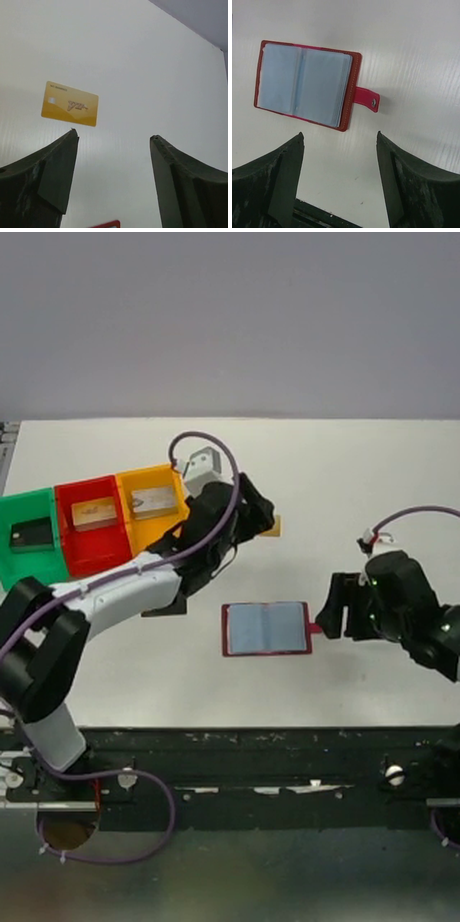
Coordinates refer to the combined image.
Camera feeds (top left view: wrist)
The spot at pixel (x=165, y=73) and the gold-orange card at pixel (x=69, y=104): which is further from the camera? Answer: The spot at pixel (x=165, y=73).
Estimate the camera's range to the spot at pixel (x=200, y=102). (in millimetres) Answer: 501 mm.
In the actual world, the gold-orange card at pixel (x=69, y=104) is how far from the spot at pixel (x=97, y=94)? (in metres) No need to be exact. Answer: 0.05 m.
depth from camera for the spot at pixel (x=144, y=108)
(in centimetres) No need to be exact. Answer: 37 cm.
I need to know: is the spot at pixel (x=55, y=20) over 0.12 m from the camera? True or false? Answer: True.
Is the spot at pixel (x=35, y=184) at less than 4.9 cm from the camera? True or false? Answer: False.
